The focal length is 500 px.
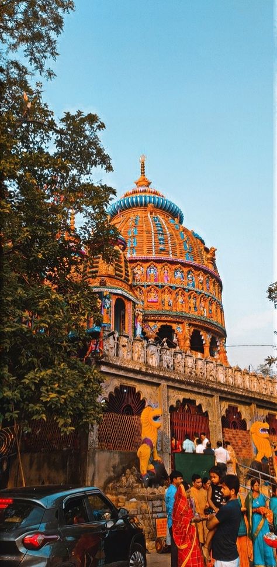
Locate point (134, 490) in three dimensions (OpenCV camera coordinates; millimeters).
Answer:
(-102, 5565, 13438)

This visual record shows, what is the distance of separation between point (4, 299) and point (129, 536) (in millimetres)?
4774

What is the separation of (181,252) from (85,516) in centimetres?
2826

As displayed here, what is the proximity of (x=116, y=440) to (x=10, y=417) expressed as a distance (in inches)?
192

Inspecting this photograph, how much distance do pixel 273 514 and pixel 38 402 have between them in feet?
16.5

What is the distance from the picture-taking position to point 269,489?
15.5 m

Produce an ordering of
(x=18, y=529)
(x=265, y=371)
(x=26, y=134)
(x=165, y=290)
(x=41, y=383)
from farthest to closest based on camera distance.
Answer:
(x=265, y=371), (x=165, y=290), (x=26, y=134), (x=41, y=383), (x=18, y=529)

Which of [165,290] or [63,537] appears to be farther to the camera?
[165,290]

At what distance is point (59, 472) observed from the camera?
1424cm

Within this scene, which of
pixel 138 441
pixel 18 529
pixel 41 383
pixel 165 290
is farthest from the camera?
pixel 165 290

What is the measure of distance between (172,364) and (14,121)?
402 inches

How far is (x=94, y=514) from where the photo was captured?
7.44 m

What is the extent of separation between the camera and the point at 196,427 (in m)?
18.5

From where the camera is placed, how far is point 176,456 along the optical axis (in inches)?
552

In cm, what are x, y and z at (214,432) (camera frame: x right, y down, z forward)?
(287, 565, 1892)

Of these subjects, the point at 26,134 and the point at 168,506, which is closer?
the point at 168,506

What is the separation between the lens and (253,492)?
9383 millimetres

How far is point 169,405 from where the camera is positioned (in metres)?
17.3

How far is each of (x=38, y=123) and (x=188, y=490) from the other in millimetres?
9404

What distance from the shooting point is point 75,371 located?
1090cm

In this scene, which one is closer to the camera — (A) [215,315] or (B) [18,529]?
(B) [18,529]

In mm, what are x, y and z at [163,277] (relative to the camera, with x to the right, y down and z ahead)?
(1656, -390, 33312)

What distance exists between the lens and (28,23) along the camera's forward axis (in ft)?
41.9
